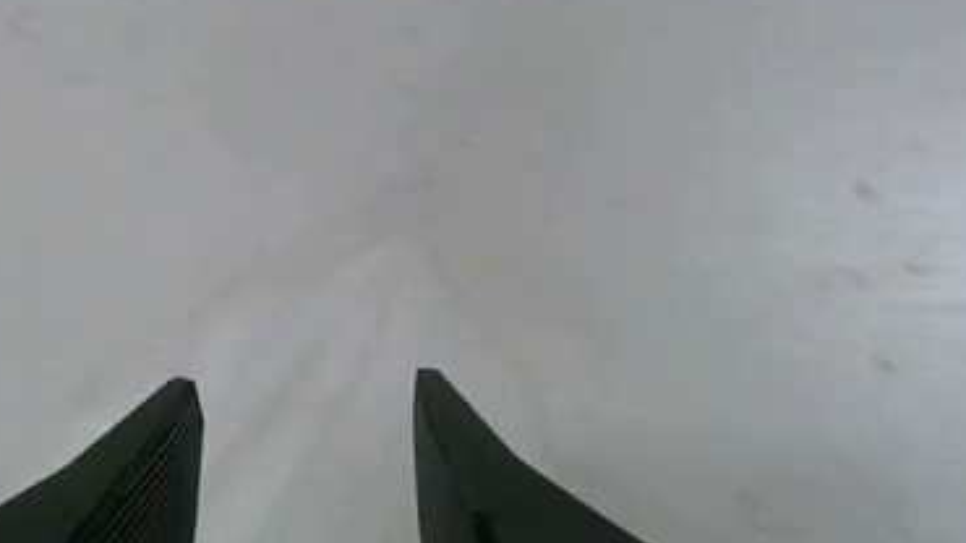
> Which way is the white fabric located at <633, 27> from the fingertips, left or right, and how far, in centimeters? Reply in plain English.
Measured left/right from the fingertips, the white fabric located at <633, 27> sits 8cm to the right.
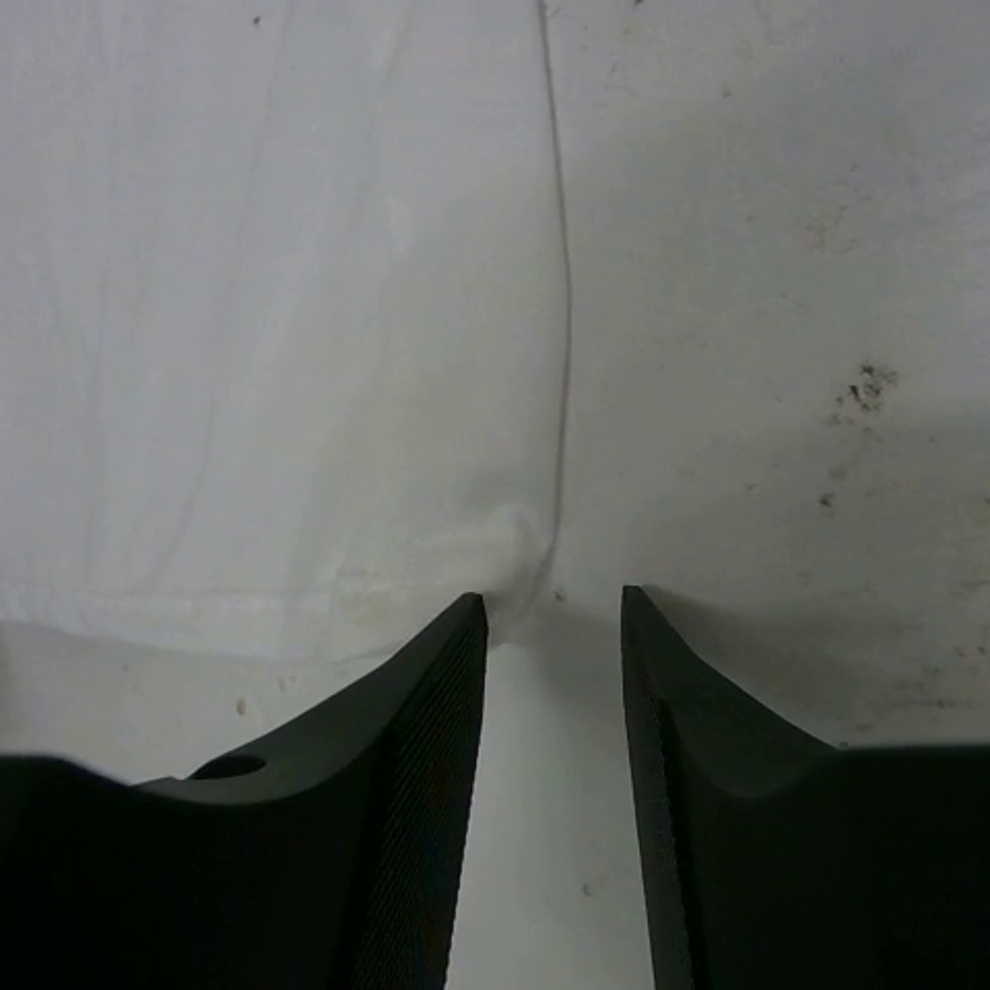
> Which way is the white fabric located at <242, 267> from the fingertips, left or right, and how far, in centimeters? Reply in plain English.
Measured left/right from the fingertips, the white fabric located at <242, 267> sits 8cm to the left.
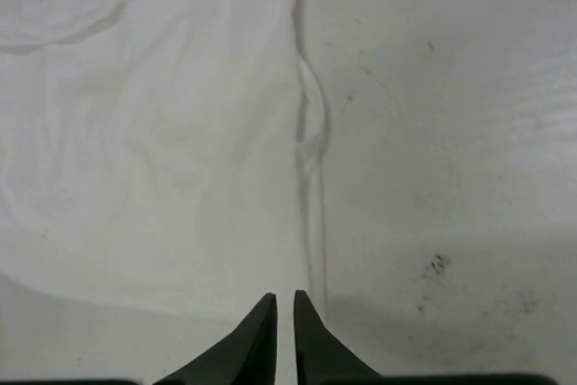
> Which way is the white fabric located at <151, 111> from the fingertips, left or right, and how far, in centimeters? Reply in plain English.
Measured left/right from the fingertips, the white fabric located at <151, 111> sits 8cm to the left.
